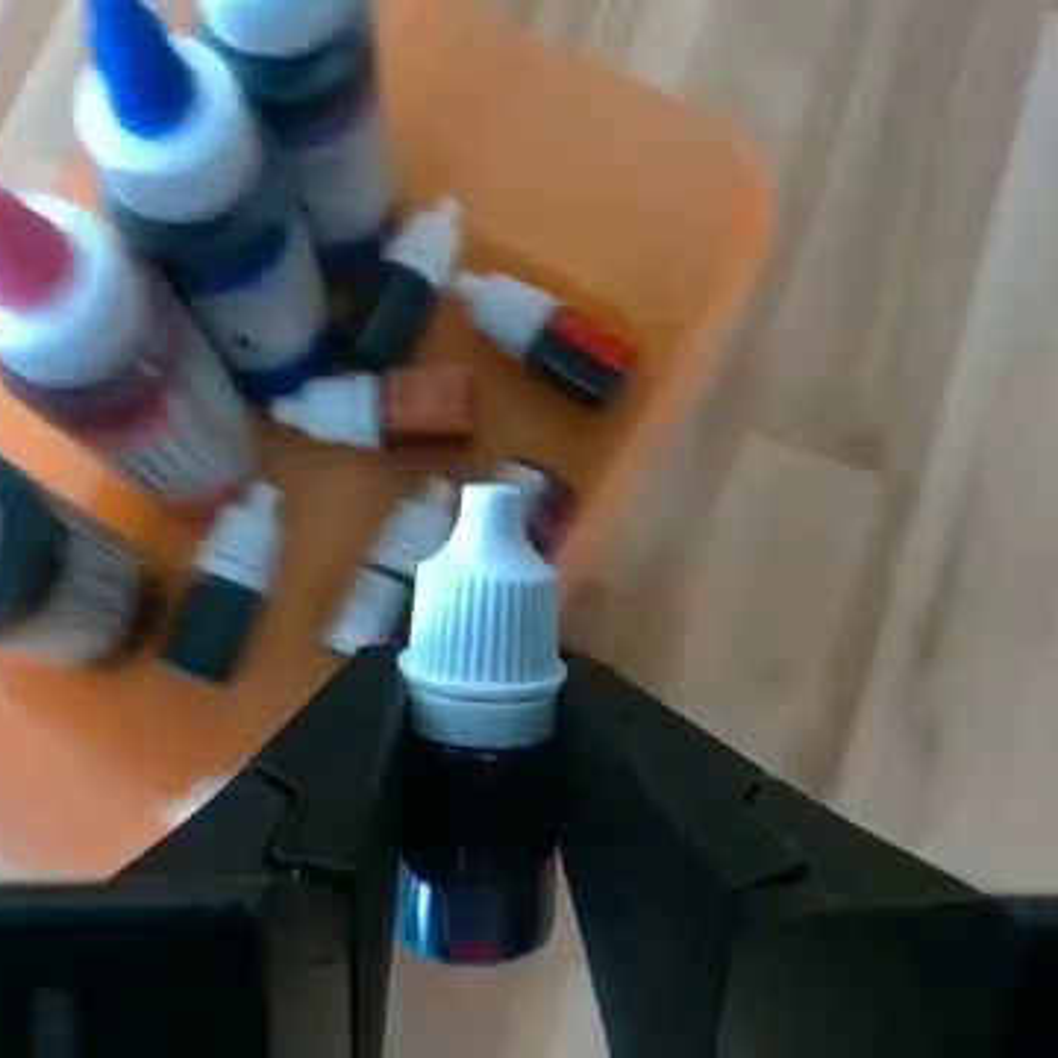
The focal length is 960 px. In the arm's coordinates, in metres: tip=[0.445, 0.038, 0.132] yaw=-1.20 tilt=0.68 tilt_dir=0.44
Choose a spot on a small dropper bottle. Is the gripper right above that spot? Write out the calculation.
Small dropper bottle: pixel (474, 692)
Spot straight below the gripper: (497, 704)
Error right in the image ≈ -0.003 m
Error up in the image ≈ -0.002 m
Image right, in the arm's axes = (cos(yaw), sin(yaw)) = (cos(-1.20), sin(-1.20)) = (0.362, -0.932)
Image up, in the arm's axes = (-sin(yaw), cos(yaw)) = (0.932, 0.362)
Move = error right × image right + error up × image up = -0.003 × (0.362, -0.932) + (-0.002) × (0.932, 0.362) = (-0.003, 0.002) m
Target = tip + move = (0.445, 0.038) + (-0.003, 0.002) = (0.442, 0.040) m
Length of the move = √((-0.003)² + 0.002²) = 0.004 m
Lined up (within 0.02 m)? 0.004 < 0.02, so yes
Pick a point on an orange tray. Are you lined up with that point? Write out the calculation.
Orange tray: pixel (668, 218)
Spot straight below the gripper: (497, 704)
Error right in the image ≈ 0.051 m
Error up in the image ≈ 0.143 m
Image right, in the arm's axes = (cos(yaw), sin(yaw)) = (cos(-1.20), sin(-1.20)) = (0.362, -0.932)
Image up, in the arm's axes = (-sin(yaw), cos(yaw)) = (0.932, 0.362)
Move = error right × image right + error up × image up = 0.051 × (0.362, -0.932) + 0.143 × (0.932, 0.362) = (0.152, 0.004) m
Target = tip + move = (0.445, 0.038) + (0.152, 0.004) = (0.597, 0.042) m
Length of the move = √(0.152² + 0.004²) = 0.152 m
Lined up (within 0.02 m)? 0.152 ≥ 0.02, so no
